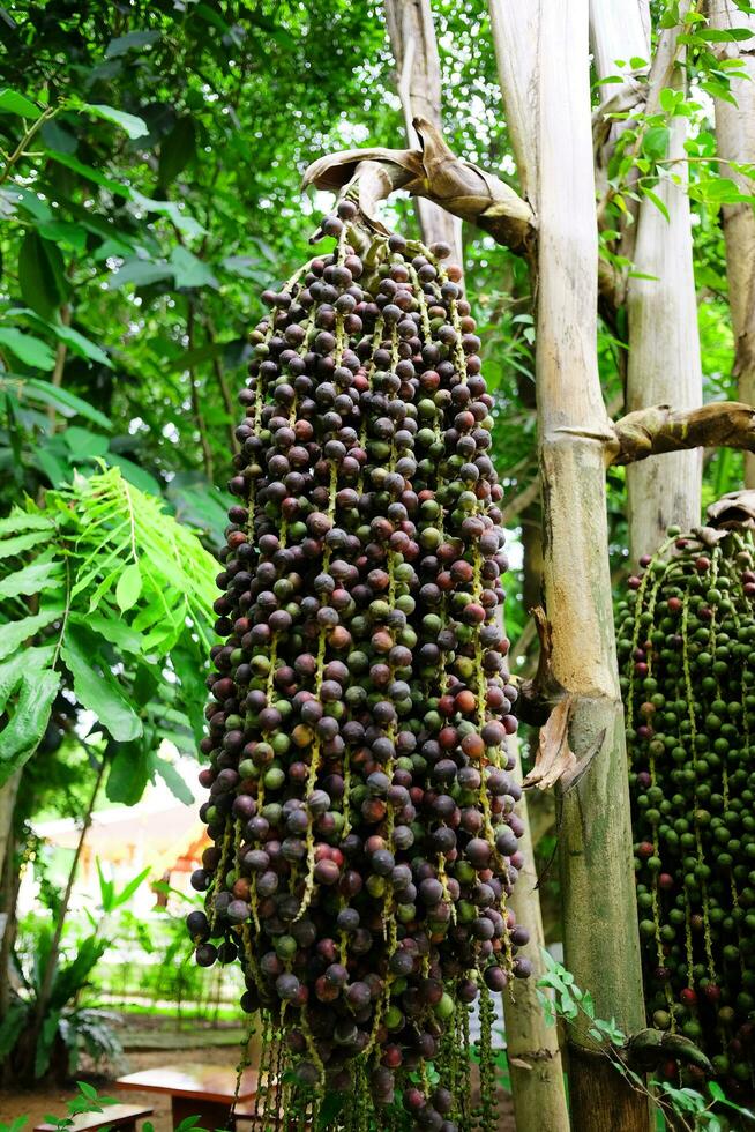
how far away is the green leaf at 98,687 from the brown dried leaf sheath at 431,185
(in m)
0.53 metres
Depth of the green leaf at 98,687 from the viewer? (in m)
1.30 metres
